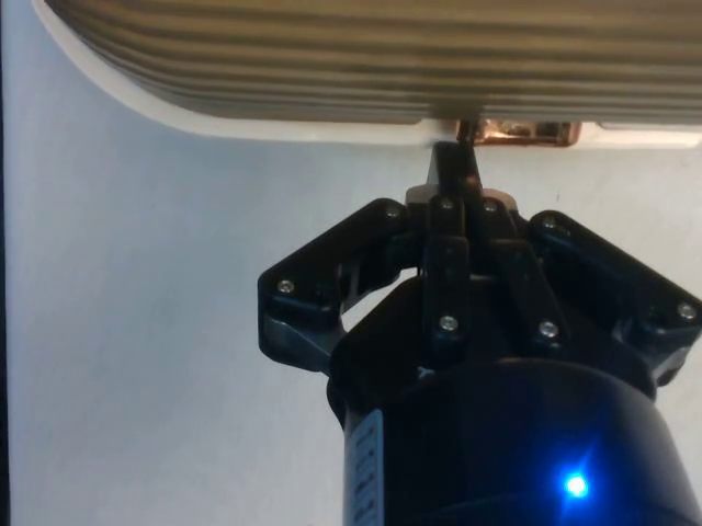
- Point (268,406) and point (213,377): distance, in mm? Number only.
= 44
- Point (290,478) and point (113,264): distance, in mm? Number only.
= 204
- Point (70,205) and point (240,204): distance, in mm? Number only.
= 104
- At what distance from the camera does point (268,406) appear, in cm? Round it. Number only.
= 47
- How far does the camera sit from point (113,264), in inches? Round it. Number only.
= 17
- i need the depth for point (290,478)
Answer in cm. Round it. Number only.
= 50
